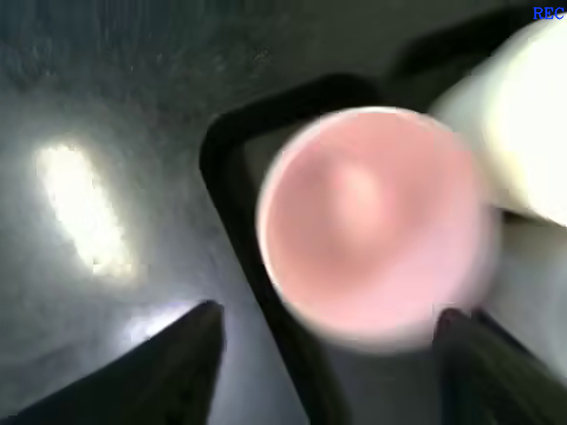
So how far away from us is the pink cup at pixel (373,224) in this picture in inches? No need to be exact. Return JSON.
{"answer_in": 6}
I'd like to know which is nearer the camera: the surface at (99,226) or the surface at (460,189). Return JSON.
{"answer": "surface at (460,189)"}
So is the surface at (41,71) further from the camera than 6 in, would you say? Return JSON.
{"answer": true}
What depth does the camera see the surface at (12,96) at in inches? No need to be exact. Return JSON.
{"answer_in": 8}
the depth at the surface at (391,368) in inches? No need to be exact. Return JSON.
{"answer_in": 9}
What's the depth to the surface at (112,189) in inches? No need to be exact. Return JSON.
{"answer_in": 8}
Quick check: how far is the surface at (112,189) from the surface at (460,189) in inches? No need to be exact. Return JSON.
{"answer_in": 7}
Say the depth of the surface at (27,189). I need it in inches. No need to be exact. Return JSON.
{"answer_in": 8}
